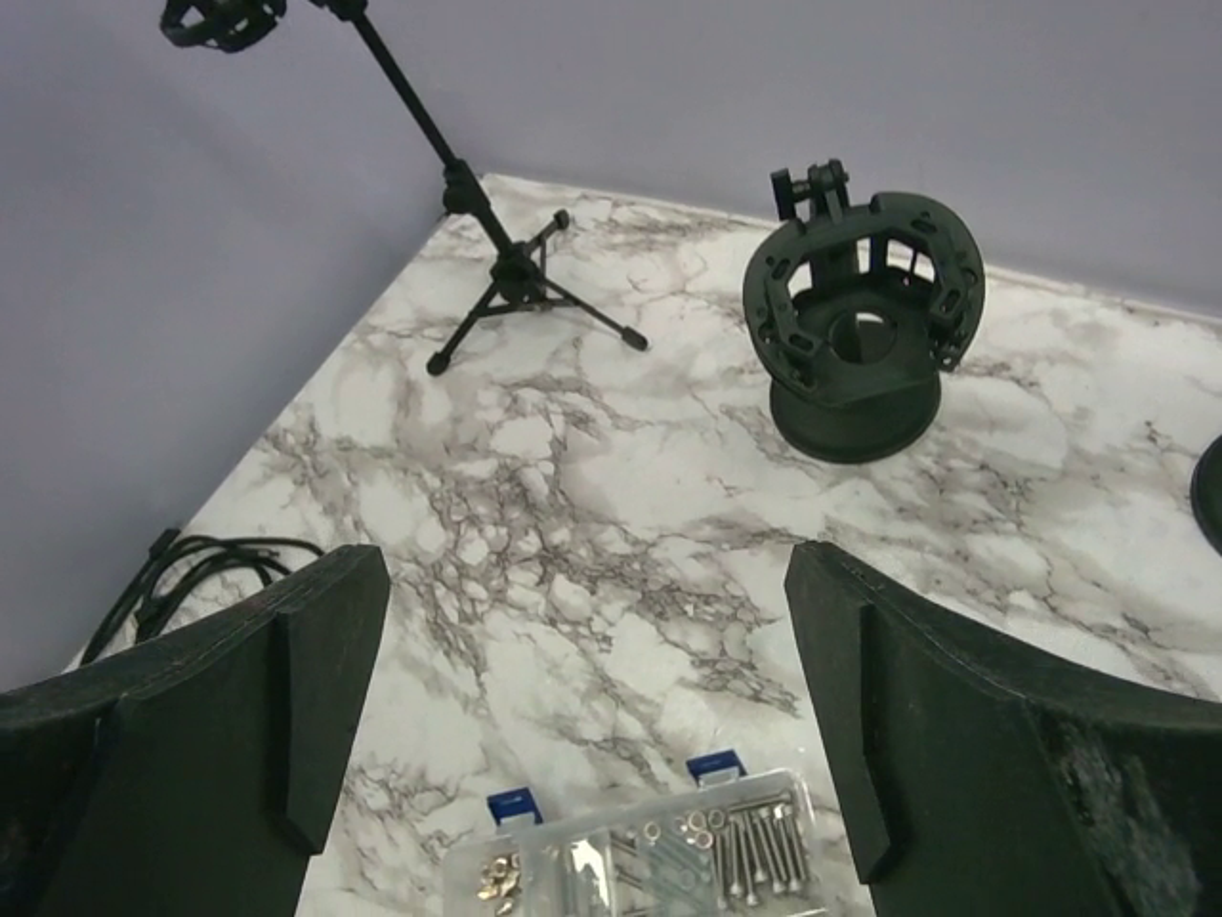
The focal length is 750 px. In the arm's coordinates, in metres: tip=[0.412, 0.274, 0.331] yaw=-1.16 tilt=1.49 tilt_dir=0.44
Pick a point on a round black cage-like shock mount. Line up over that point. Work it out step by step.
Round black cage-like shock mount: pixel (863, 297)
Where the gripper would land: (799, 821)
Gap right in the image ≈ 0.083 m
Gap up in the image ≈ 0.216 m
Image right, in the arm's axes = (cos(yaw), sin(yaw)) = (cos(-1.16), sin(-1.16)) = (0.399, -0.917)
Image up, in the arm's axes = (-sin(yaw), cos(yaw)) = (0.917, 0.399)
Move = gap right × image right + gap up × image up = 0.083 × (0.399, -0.917) + 0.216 × (0.917, 0.399) = (0.231, 0.010) m
Target = tip + move = (0.412, 0.274) + (0.231, 0.010) = (0.643, 0.284) m
Length of the move = √(0.231² + 0.010²) = 0.231 m
Lined up before the move (within 0.02 m)? 0.231 ≥ 0.02, so no
